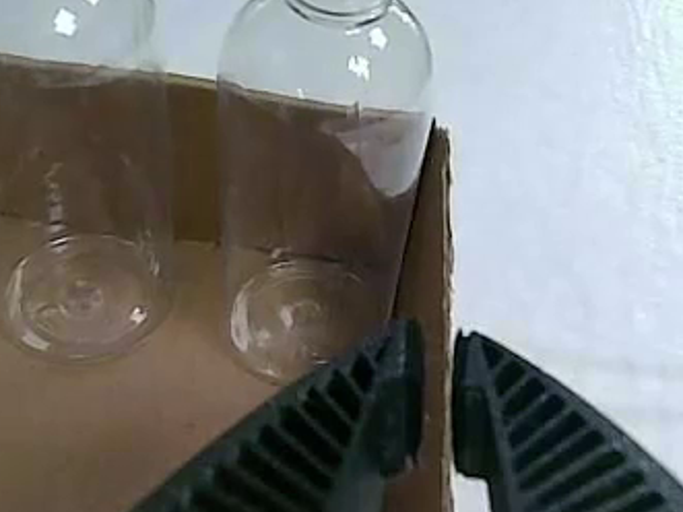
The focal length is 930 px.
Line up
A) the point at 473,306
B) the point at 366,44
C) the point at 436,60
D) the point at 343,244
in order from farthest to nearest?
the point at 436,60 → the point at 473,306 → the point at 343,244 → the point at 366,44

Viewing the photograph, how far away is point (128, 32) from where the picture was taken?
189mm

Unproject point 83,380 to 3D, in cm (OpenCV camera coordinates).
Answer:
(-6.4, 3.1, 24.7)

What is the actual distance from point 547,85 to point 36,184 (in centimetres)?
21.5

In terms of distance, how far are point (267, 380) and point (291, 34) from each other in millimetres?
104

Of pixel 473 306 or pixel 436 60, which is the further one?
pixel 436 60

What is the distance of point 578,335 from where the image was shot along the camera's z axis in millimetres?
269

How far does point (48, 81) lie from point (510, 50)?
22.9 cm

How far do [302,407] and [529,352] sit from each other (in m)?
0.15

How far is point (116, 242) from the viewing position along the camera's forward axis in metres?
0.23

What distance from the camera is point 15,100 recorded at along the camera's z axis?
0.623 feet

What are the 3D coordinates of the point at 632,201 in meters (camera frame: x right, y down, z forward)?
(0.101, -0.019, 0.314)

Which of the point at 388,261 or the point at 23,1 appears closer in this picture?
the point at 23,1

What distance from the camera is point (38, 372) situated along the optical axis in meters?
0.25

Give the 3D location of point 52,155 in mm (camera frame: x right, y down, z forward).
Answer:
(-58, -20, 201)

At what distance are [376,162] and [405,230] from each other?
3.1cm

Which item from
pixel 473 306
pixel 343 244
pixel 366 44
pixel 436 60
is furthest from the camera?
pixel 436 60

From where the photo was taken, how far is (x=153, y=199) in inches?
8.89

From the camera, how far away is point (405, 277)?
23.2 centimetres

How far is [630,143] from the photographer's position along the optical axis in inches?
13.28

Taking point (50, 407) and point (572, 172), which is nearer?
point (50, 407)

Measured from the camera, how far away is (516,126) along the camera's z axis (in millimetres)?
339

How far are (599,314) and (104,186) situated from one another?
5.81 inches
